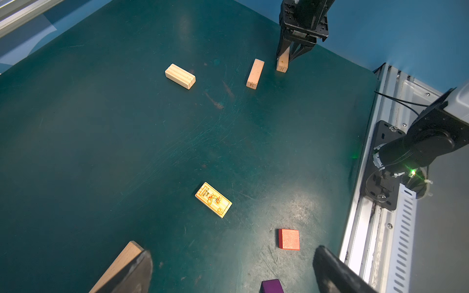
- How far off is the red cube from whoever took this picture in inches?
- 11 inches
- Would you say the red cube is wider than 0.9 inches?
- yes
